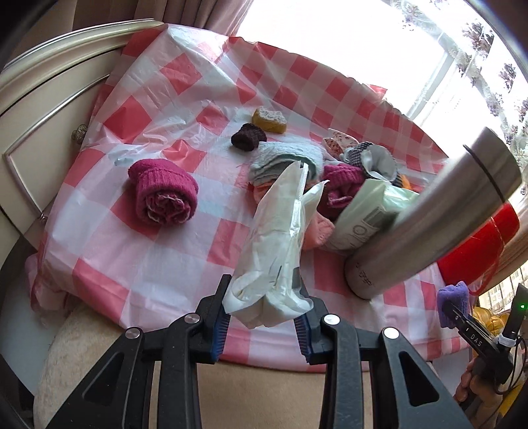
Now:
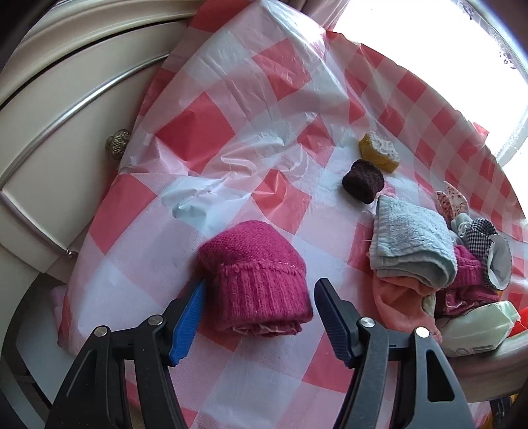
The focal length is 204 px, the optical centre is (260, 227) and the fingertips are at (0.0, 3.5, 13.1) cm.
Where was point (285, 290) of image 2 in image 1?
[172, 177]
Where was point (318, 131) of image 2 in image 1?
[213, 112]
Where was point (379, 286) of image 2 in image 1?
[258, 192]
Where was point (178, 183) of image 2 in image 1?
[117, 147]
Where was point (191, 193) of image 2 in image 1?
[125, 152]
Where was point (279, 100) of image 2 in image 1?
[179, 94]
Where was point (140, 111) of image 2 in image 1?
[93, 113]
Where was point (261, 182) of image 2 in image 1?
[169, 147]
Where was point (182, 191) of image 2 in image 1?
[120, 151]
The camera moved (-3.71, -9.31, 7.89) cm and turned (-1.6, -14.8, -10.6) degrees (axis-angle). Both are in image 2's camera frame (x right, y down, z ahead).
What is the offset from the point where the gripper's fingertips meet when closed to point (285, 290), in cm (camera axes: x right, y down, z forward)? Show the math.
Same point in image 1: (172, 177)
Lens distortion: too large to triangulate
Depth ~ 10.3 cm
Right of the camera = (x - centre x) * depth / focal length = (285 - 260) * 10.3 / 204 = 1.3 cm
Down from the camera = (y - centre y) * depth / focal length = (290 - 227) * 10.3 / 204 = 3.2 cm
From the fingertips = (right, down, depth) - fingertips = (1.3, 3.2, 10.3) - (0.0, 3.5, 13.1) = (1.3, -0.3, -2.8) cm
Would closing now pinch that exact spot? maybe
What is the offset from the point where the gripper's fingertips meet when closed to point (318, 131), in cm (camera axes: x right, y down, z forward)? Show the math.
Same point in image 1: (213, 112)
Lens distortion: too large to triangulate
Depth ~ 23.6 cm
Right of the camera ~ 7.6 cm
Down from the camera ~ -12.5 cm
From the fingertips = (right, down, depth) - fingertips = (7.6, -12.5, 23.6) - (0.0, 3.5, 13.1) = (7.6, -16.0, 10.5) cm
Would closing now pinch that exact spot? no
